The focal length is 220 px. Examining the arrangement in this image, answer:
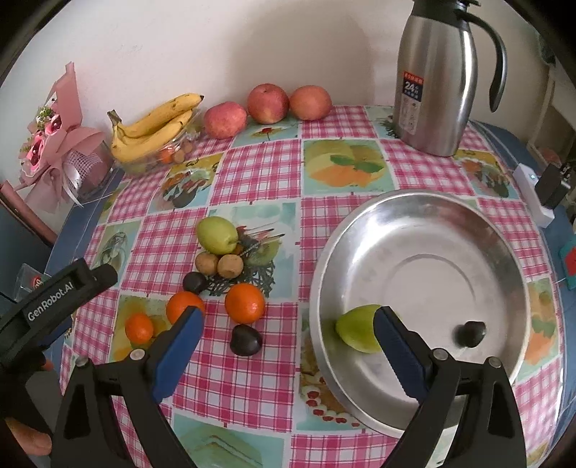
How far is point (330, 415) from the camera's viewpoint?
0.471 feet

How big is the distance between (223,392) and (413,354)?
6.79 inches

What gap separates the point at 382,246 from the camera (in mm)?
208

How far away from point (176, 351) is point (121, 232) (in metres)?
0.33

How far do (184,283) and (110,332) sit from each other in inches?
6.08

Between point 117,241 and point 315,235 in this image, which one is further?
point 117,241

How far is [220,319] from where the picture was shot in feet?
0.67

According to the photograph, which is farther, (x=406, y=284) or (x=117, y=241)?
(x=117, y=241)

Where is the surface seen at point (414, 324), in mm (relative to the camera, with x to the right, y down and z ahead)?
(116, 70, 168)

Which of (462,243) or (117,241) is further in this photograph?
(117,241)

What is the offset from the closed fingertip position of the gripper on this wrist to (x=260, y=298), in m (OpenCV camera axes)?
(-0.024, 0.007, 0.054)

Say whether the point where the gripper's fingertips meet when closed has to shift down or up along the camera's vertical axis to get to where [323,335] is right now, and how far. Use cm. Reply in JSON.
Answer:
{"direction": "down", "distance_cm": 2.9}

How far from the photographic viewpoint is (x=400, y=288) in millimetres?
188

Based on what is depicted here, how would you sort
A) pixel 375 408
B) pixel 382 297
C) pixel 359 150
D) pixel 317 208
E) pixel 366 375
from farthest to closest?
pixel 359 150 > pixel 317 208 > pixel 382 297 > pixel 366 375 > pixel 375 408

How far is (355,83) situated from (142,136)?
1.423 feet

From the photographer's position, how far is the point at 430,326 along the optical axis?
6.45 inches

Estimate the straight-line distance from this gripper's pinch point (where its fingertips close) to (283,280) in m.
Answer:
0.08

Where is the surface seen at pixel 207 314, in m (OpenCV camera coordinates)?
(-0.082, 0.068, 0.208)

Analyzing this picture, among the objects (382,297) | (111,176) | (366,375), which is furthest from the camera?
(111,176)

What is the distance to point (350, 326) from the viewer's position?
0.513 ft

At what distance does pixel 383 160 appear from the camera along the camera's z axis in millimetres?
267

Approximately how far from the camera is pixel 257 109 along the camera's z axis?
13.06 inches

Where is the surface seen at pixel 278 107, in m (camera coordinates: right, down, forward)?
(-0.016, -0.244, 0.329)

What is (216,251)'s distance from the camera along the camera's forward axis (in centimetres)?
21.7

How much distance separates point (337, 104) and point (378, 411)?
0.48m

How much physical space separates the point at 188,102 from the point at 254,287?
0.35 metres

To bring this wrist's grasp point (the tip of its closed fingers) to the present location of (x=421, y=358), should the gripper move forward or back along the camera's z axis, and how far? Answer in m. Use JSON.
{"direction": "back", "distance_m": 0.065}
